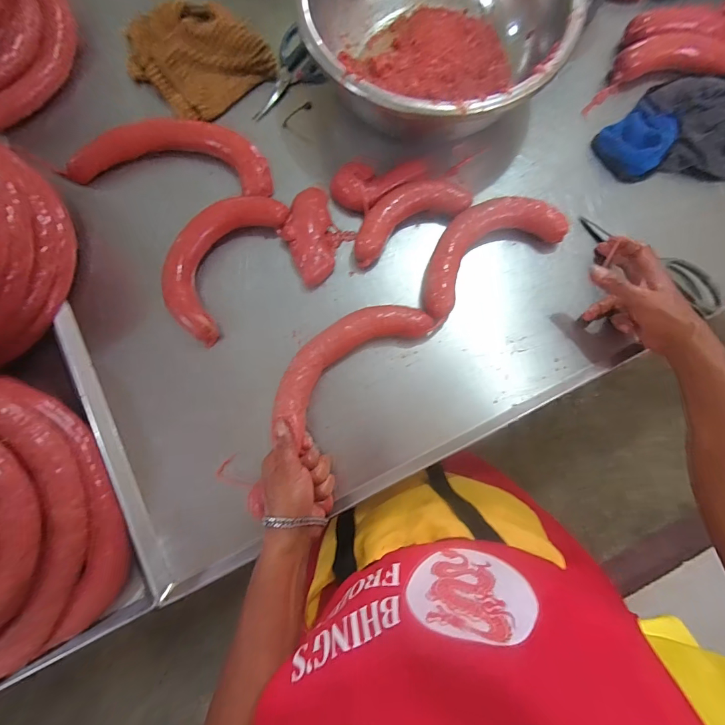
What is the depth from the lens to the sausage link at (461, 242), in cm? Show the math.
Edge pixels: (421, 307), (562, 213)
Physical span parallel to the image plane ~ 22.9 cm
Span in the image = sqrt((562 - 421)**2 + (307 - 213)**2) = 169 px
Focal length ~ 370 px
Depth = focal length * physical span / span in the image = 370 * 22.9 / 169 = 50.1 cm
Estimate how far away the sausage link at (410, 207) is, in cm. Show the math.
Edge pixels: (355, 261), (469, 193)
Physical span parallel to the image plane ~ 18.2 cm
Span in the image = sqrt((469 - 355)**2 + (261 - 193)**2) = 133 px
Depth = focal length * physical span / span in the image = 370 * 18.2 / 133 = 50.6 cm
